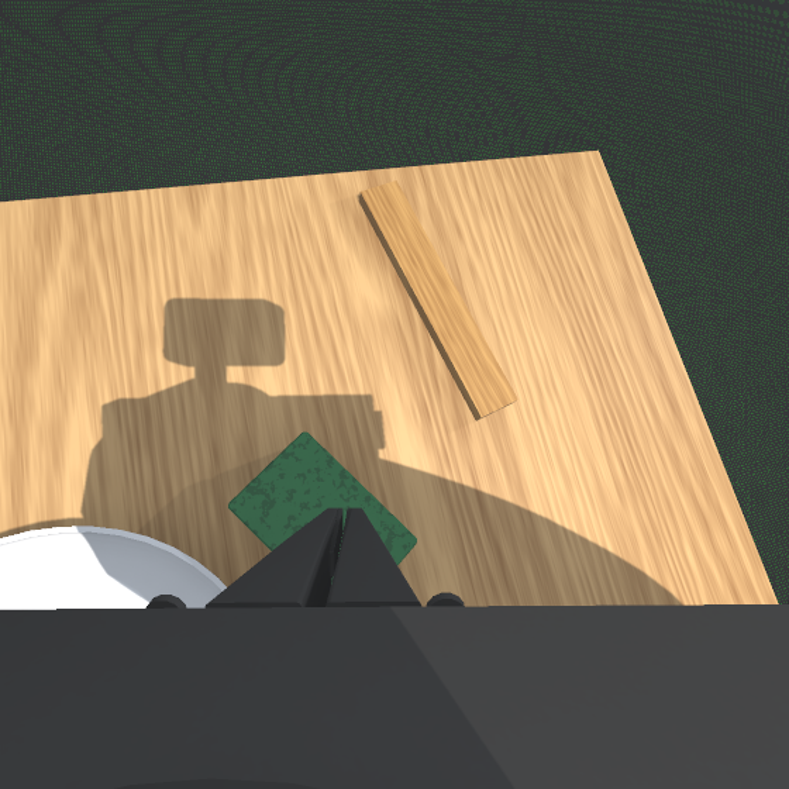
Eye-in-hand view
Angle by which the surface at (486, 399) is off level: 0°
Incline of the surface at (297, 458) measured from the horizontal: 0°
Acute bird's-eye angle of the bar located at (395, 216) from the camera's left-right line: 63°
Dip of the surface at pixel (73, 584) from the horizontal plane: 0°
